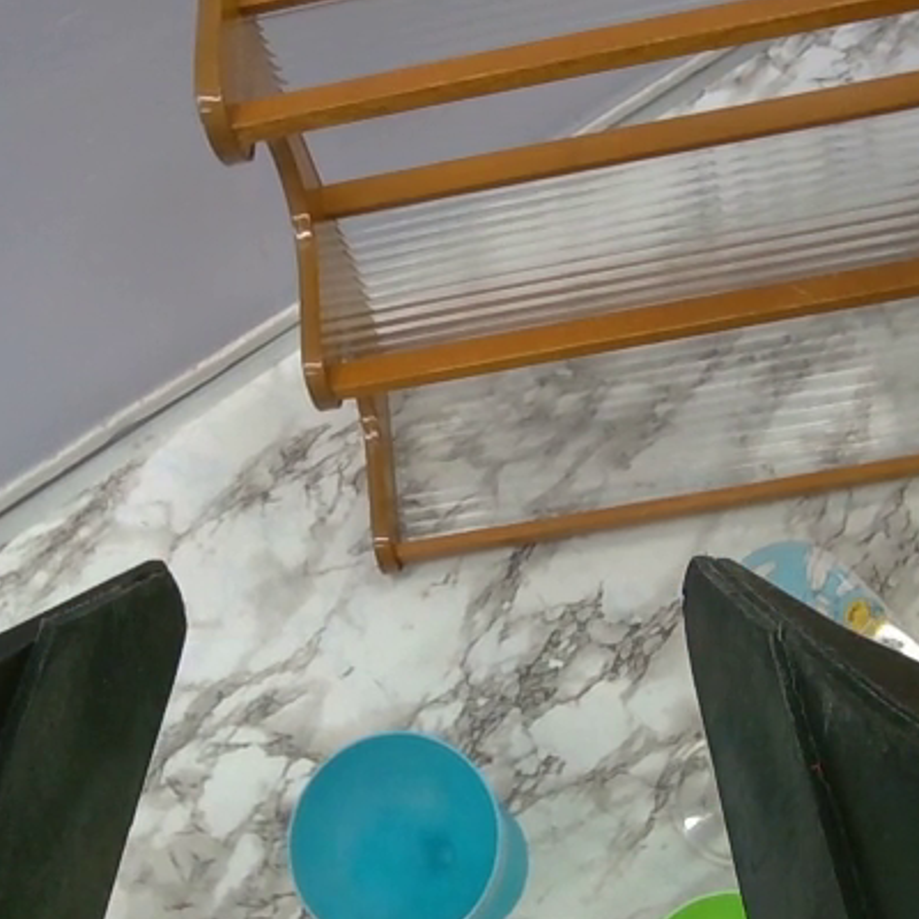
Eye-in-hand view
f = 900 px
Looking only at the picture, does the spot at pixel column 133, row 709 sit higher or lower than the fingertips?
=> lower
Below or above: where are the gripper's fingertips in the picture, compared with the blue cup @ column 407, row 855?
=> above
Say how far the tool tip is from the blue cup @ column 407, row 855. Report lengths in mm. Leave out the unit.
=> 300
